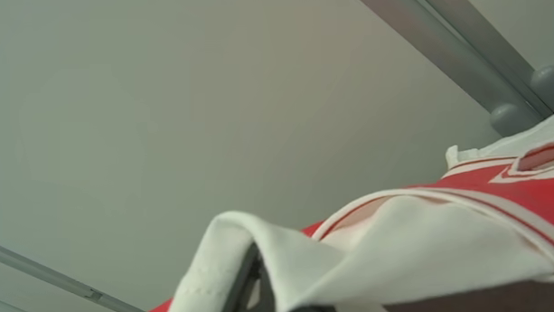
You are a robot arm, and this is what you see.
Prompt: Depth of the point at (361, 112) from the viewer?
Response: 624 millimeters.

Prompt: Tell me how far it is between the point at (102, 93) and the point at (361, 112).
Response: 367 millimeters.

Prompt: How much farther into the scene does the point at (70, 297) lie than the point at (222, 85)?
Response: 415 millimeters.

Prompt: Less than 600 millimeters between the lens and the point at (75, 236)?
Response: No.

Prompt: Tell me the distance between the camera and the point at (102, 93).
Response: 649 millimeters.

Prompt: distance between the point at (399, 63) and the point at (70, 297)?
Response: 922 millimeters.

